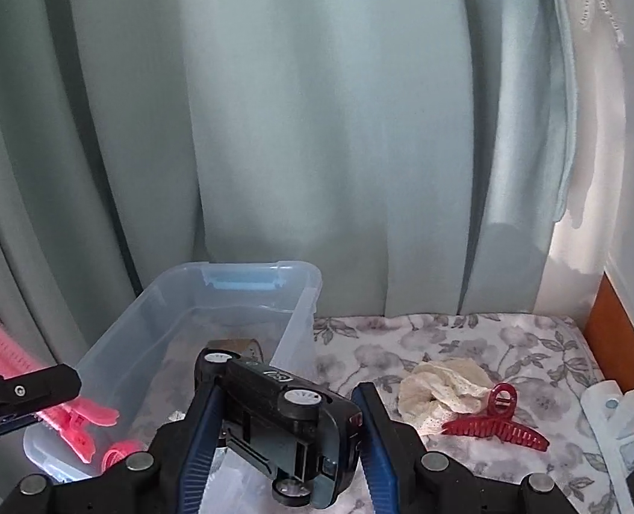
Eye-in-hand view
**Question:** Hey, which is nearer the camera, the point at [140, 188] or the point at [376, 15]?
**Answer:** point at [376, 15]

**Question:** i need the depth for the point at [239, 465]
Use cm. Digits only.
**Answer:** 19.6

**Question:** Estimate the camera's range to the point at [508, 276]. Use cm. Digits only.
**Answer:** 47.0

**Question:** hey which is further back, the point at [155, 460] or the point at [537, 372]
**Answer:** point at [537, 372]

